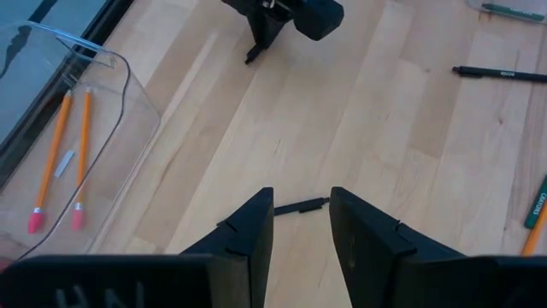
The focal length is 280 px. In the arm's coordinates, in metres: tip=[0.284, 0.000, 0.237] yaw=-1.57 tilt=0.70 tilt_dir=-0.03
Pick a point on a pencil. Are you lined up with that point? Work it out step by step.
Pencil: at (37, 215)
Spot straight below the gripper: (280, 240)
Offset right in the picture ≈ -0.307 m
Offset up in the picture ≈ 0.028 m
Picture right, in the arm's axes = (cos(yaw), sin(yaw)) = (cos(-1.57), sin(-1.57)) = (0.001, -1.000)
Picture up, in the arm's axes = (-sin(yaw), cos(yaw)) = (1.000, 0.001)
Move = offset right × picture right + offset up × picture up = -0.307 × (0.001, -1.000) + 0.028 × (1.000, 0.001) = (0.028, 0.307) m
Target = tip + move = (0.284, 0.000) + (0.028, 0.307) = (0.312, 0.307) m
Length of the move = √(0.028² + 0.307²) = 0.308 m
Lined up (within 0.02 m)? 0.308 ≥ 0.02, so no
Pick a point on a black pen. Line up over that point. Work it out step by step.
Black pen: at (466, 71)
Spot straight below the gripper: (280, 240)
Offset right in the picture ≈ 0.270 m
Offset up in the picture ≈ 0.232 m
Picture right, in the arm's axes = (cos(yaw), sin(yaw)) = (cos(-1.57), sin(-1.57)) = (0.001, -1.000)
Picture up, in the arm's axes = (-sin(yaw), cos(yaw)) = (1.000, 0.001)
Move = offset right × picture right + offset up × picture up = 0.270 × (0.001, -1.000) + 0.232 × (1.000, 0.001) = (0.232, -0.270) m
Target = tip + move = (0.284, 0.000) + (0.232, -0.270) = (0.516, -0.270) m
Length of the move = √(0.232² + (-0.270)²) = 0.356 m
Lined up before the move (within 0.02 m)? 0.356 ≥ 0.02, so no
